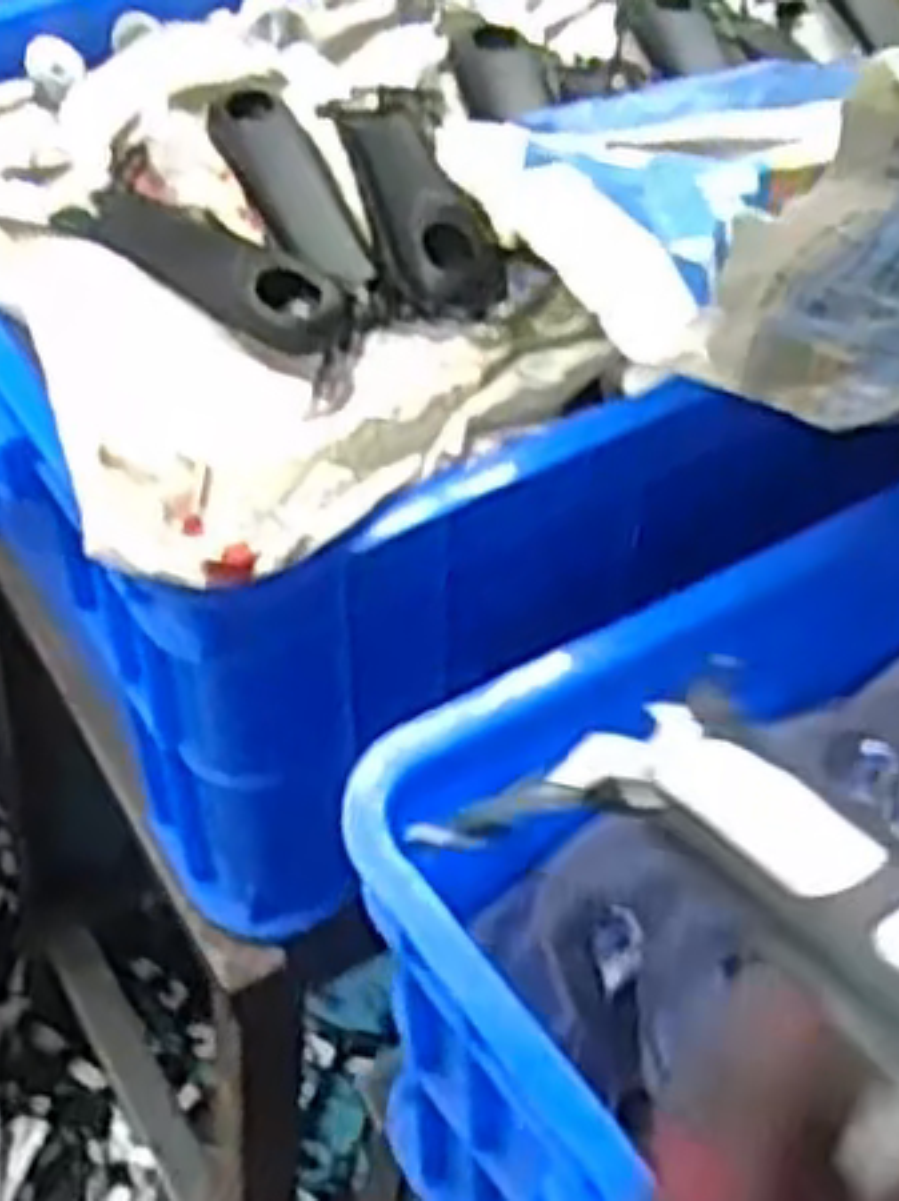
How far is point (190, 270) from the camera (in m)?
0.642
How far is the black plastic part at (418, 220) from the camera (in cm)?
68.8
